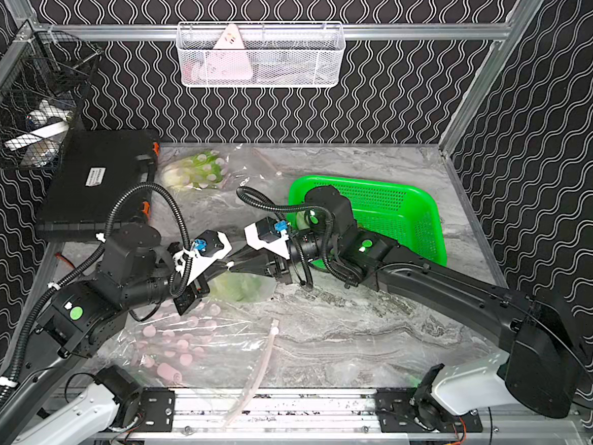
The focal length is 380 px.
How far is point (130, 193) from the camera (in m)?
0.488
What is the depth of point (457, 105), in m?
1.147
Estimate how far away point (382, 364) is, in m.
0.820
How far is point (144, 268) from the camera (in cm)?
50.6
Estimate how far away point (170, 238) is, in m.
1.017
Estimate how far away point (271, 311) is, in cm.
89.2
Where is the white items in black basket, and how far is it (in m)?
(47, 126), 0.765 m
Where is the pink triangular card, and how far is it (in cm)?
(229, 59), 88.2 cm
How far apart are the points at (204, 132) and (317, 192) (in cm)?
69.8
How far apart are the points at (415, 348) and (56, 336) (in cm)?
73.7
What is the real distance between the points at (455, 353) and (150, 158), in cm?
91.3
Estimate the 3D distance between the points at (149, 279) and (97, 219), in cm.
48.0
